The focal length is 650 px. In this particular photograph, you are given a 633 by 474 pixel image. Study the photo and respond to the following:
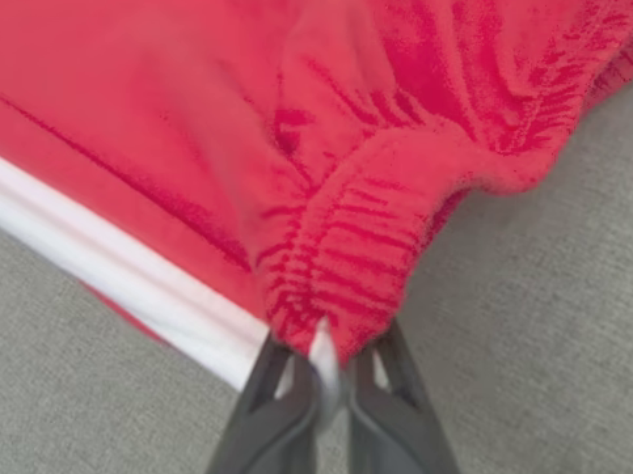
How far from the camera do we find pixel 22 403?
9.56 inches

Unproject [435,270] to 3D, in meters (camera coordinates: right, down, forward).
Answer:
(0.036, 0.010, 0.192)

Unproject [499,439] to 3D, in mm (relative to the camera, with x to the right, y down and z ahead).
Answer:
(48, 53, 172)

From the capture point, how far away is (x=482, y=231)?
190mm

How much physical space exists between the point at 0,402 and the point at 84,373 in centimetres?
4.1

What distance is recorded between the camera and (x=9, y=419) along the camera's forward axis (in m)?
0.24

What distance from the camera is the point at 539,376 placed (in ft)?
0.56

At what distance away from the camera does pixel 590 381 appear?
167 mm

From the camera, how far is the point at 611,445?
0.16 meters

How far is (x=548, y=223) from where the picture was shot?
184mm

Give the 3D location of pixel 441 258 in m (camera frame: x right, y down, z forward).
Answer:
(0.037, 0.006, 0.192)

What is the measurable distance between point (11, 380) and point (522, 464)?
0.611 ft

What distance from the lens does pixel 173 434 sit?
21.1 cm

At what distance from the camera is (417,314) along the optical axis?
0.623 ft
